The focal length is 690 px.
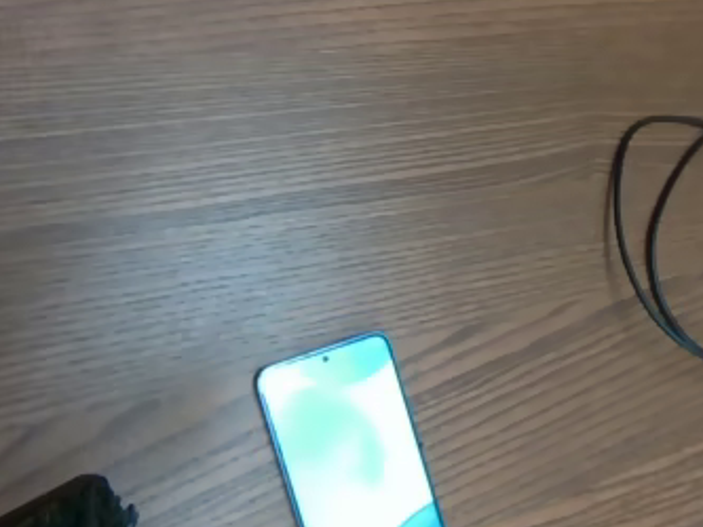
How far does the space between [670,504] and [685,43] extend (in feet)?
1.13

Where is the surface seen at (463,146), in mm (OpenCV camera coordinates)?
(71, -73, 425)

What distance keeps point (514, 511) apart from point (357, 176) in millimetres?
223

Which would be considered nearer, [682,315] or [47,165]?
[47,165]

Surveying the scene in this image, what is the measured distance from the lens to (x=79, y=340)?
0.35 m

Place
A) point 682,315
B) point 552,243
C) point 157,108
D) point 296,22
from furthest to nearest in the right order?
point 682,315
point 552,243
point 296,22
point 157,108

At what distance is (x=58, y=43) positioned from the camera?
1.185ft

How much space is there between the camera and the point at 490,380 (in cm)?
41.3

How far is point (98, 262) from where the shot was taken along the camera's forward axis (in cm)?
35.4

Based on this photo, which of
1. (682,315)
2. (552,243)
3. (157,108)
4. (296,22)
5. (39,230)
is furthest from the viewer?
(682,315)

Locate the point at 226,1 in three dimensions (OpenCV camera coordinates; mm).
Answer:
(-66, -144, 390)

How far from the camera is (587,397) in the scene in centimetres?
43.3

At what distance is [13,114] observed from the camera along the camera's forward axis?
0.35 meters

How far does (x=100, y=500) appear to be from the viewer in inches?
3.78

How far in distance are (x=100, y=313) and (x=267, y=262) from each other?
8.4 centimetres

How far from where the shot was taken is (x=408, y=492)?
1.243 feet

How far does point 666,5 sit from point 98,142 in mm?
412

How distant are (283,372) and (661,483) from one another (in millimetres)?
275

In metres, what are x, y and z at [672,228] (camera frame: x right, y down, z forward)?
(0.233, -0.026, 0.472)

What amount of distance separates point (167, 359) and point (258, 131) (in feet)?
0.42

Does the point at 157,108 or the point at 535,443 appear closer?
the point at 157,108

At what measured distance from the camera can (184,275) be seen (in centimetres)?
36.6

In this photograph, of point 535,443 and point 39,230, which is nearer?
point 39,230
